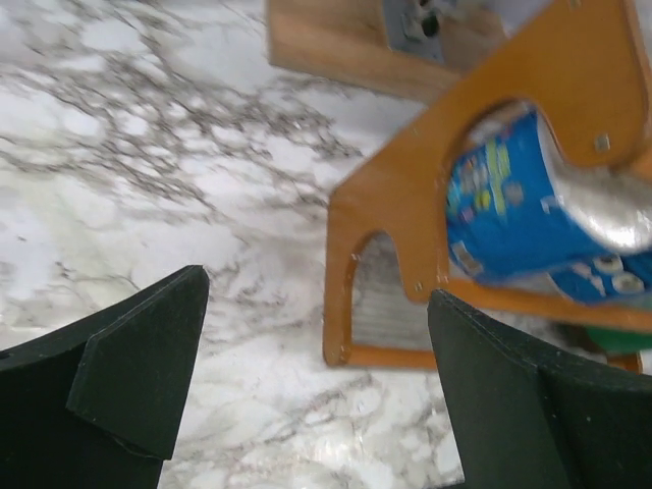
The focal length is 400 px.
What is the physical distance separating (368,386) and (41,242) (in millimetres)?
325

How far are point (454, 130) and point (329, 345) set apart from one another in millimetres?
227

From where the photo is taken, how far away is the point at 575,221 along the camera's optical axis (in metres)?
0.21

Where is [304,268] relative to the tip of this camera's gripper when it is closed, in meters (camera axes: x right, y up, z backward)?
(-0.019, -0.001, -0.268)

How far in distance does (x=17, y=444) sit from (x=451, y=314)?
0.10 metres

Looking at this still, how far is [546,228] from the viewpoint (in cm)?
22.7

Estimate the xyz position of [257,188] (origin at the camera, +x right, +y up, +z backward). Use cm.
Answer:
(-7.5, 6.3, -41.7)

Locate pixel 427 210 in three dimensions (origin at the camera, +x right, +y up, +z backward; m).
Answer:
(0.070, 0.028, -0.284)

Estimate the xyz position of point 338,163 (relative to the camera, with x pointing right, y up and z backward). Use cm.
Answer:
(1.2, 10.2, -47.4)

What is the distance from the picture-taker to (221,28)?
45.2 centimetres

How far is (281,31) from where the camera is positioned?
477mm

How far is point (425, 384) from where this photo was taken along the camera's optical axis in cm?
44.4

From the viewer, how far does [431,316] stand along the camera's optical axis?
0.14m

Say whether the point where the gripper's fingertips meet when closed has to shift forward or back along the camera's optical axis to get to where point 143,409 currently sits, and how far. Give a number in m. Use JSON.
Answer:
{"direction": "back", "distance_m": 0.047}

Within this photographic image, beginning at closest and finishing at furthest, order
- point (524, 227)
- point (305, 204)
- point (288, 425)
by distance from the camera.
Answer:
point (524, 227), point (288, 425), point (305, 204)

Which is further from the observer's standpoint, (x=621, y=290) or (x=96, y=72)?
(x=96, y=72)

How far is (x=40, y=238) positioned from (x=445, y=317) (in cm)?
33.6

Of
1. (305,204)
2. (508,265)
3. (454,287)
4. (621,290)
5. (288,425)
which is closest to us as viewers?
(508,265)

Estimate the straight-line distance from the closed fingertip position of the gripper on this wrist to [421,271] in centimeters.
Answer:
14.9

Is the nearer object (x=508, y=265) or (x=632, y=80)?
(x=632, y=80)

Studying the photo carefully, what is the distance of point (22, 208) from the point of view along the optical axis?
32.1 cm

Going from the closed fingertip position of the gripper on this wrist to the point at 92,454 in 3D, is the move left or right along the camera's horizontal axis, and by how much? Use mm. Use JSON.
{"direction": "left", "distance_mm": 42}

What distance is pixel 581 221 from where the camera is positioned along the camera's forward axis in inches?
8.43

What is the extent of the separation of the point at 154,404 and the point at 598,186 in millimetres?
240

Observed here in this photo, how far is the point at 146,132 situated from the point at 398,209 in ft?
0.83

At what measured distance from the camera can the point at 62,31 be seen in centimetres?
37.2

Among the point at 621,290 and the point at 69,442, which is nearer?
the point at 69,442
